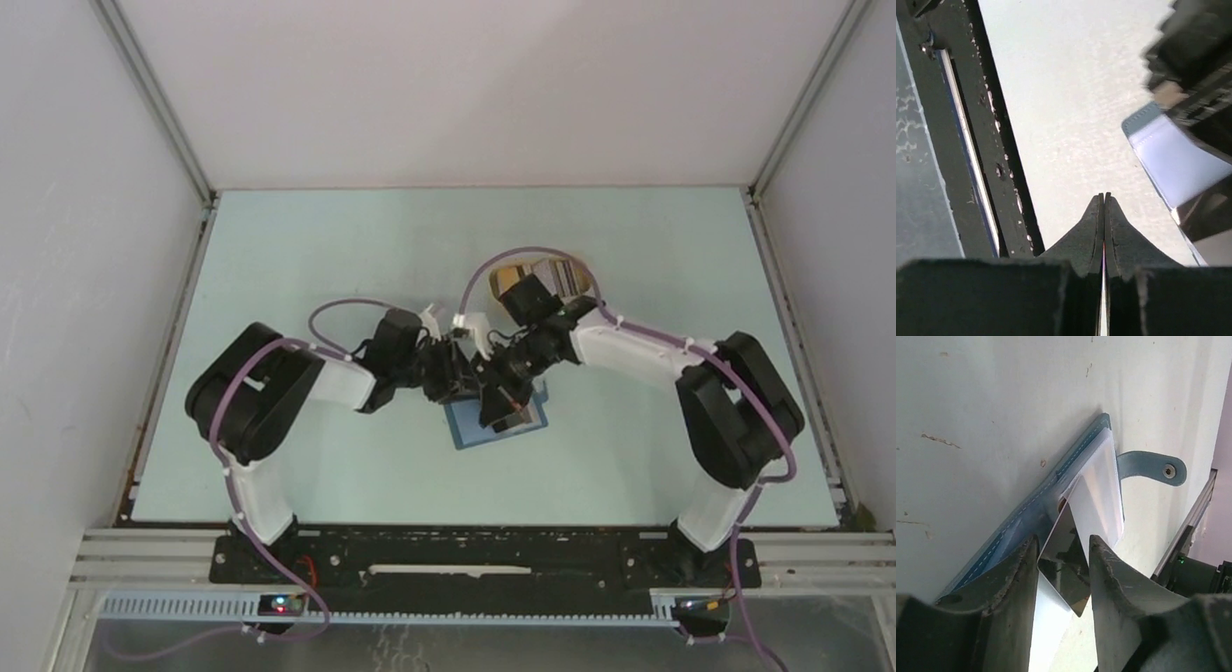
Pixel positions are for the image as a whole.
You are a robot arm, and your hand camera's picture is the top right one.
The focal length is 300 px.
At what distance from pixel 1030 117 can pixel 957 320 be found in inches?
9.63

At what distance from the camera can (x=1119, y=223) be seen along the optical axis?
10.3 cm

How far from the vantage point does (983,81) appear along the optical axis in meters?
0.296

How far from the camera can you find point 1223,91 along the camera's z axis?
82mm

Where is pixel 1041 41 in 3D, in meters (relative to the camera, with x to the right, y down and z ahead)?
(-0.017, -0.101, 0.245)

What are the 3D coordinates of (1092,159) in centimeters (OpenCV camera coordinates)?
(2.3, -0.7, 23.3)

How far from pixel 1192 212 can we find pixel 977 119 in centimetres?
22.6

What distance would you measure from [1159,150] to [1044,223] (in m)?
0.134

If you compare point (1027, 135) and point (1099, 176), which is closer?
point (1099, 176)

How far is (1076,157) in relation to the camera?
0.244 meters

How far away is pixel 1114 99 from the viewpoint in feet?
0.693

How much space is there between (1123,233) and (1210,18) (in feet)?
0.214

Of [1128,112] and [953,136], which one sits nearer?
[1128,112]

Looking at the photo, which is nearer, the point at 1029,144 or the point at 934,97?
the point at 1029,144

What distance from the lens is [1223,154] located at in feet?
0.360

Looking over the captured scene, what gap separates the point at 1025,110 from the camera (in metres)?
0.271

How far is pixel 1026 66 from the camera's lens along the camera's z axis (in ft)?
0.856
